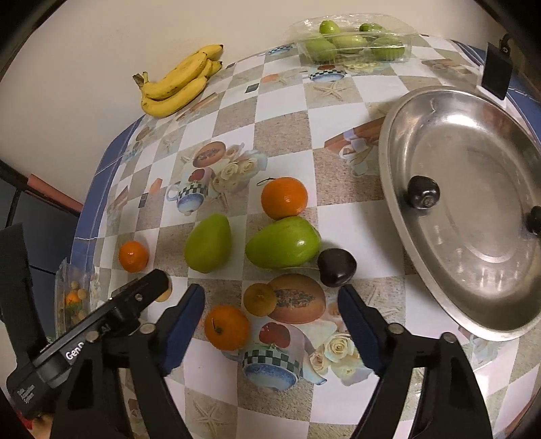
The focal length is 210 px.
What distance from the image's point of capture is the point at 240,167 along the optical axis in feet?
0.703

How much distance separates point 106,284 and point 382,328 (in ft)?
1.280

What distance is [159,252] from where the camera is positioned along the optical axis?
0.231 meters

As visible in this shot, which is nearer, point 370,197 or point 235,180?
point 370,197

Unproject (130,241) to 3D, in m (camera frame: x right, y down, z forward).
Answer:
(-0.176, 0.012, 0.219)

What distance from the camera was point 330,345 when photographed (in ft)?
0.430

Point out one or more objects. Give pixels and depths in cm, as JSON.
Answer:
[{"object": "polished steel tray", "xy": [399, 203], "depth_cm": 12.0}]

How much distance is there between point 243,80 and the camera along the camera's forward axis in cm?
28.4

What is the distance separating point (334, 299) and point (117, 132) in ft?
2.533

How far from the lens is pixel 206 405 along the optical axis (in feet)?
0.482

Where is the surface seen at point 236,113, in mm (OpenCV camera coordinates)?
(-46, -165, 251)

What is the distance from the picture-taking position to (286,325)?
0.488 ft

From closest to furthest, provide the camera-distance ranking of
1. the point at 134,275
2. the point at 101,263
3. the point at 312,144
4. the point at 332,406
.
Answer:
the point at 332,406 < the point at 312,144 < the point at 134,275 < the point at 101,263

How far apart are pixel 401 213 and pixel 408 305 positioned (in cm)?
6.6

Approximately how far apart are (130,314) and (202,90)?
1.392 feet

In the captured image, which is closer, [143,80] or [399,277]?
[399,277]

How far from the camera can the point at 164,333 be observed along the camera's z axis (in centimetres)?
6.7

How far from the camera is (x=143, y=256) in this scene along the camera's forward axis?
223 millimetres
